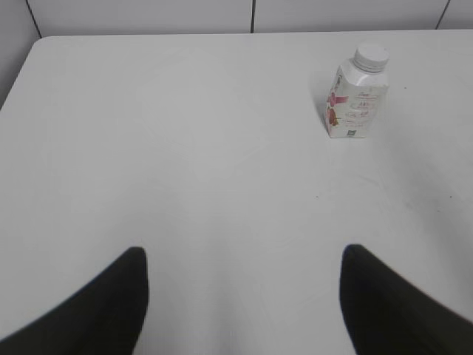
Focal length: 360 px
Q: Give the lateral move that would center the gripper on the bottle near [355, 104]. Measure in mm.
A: right: 147 millimetres
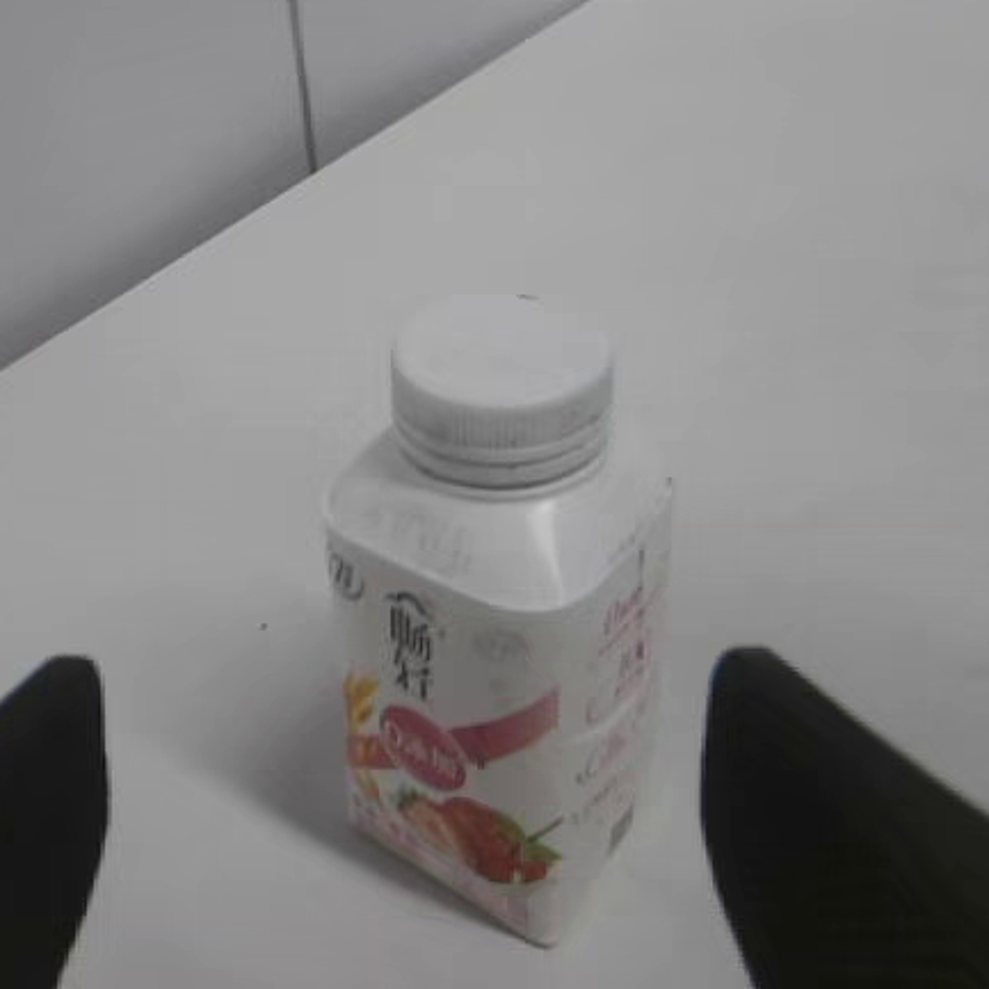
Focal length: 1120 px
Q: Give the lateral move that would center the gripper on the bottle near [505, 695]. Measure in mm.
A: right: 19 millimetres
